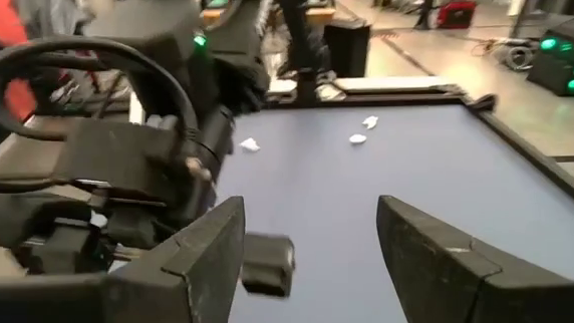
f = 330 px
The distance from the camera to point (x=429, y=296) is 8 centimetres.
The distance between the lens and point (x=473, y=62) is 353 centimetres.
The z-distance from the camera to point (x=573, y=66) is 270 centimetres.
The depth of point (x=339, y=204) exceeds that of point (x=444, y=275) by 41 centimetres.
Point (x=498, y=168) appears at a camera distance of 56 centimetres.
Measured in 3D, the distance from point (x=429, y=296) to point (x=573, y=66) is 361 centimetres.
